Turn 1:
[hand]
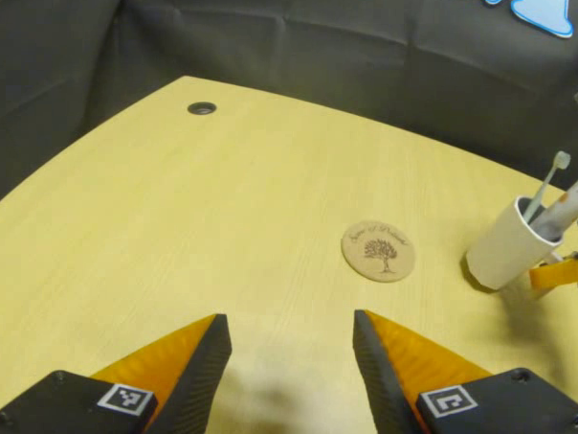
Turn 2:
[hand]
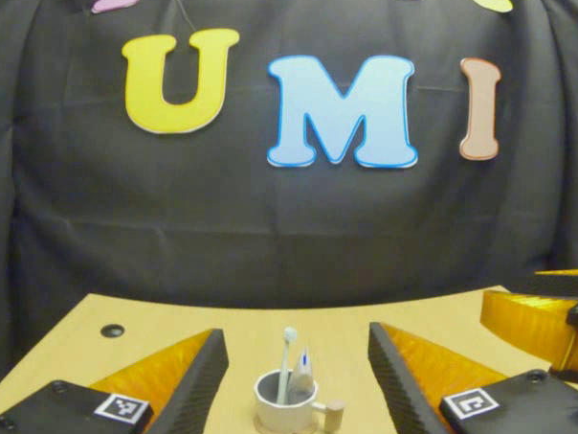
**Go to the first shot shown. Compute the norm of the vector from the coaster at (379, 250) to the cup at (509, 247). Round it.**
Roughly 0.16 m in a straight line.

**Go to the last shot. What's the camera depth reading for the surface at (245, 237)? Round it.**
Around 0.82 m.

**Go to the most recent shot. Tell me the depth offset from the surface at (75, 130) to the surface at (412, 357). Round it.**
Something like -0.60 m.

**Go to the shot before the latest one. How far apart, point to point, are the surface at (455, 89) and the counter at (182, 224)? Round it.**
That's roughly 0.71 m.

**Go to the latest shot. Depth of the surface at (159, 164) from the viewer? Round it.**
I'd estimate 0.75 m.

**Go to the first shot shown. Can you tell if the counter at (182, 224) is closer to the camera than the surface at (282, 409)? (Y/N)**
N

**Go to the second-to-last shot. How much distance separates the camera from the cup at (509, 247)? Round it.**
0.29 m or so.

